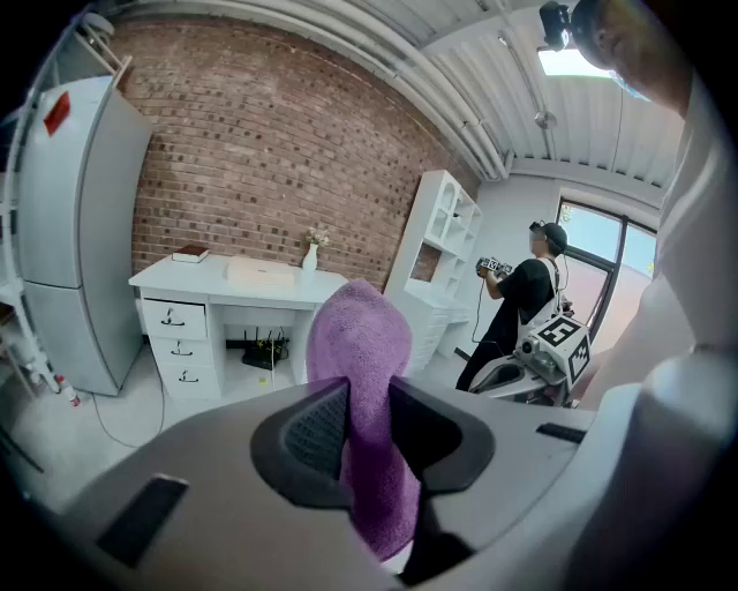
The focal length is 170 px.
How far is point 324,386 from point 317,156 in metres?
1.500

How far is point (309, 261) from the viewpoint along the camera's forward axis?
4.169 ft

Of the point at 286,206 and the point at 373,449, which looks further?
the point at 286,206

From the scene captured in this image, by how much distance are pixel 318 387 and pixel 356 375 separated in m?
0.023

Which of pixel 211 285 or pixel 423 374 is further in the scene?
pixel 423 374

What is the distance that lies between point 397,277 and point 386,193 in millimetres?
824

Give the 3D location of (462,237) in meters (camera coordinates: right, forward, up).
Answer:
(1.141, 1.899, 0.670)

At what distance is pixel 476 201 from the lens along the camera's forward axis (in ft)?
7.520

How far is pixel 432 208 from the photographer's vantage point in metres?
1.457

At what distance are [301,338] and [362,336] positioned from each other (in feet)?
4.013

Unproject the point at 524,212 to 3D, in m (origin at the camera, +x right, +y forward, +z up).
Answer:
(2.124, 1.785, 1.090)

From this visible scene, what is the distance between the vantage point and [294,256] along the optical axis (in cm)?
130.2

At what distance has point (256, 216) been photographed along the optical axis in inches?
40.90

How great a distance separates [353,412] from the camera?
89mm

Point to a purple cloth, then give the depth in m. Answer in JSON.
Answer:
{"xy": [363, 348], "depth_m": 0.102}

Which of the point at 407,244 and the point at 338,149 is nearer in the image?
the point at 338,149

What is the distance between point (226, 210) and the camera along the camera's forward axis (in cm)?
91.4

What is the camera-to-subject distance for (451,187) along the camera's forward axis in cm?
147.1
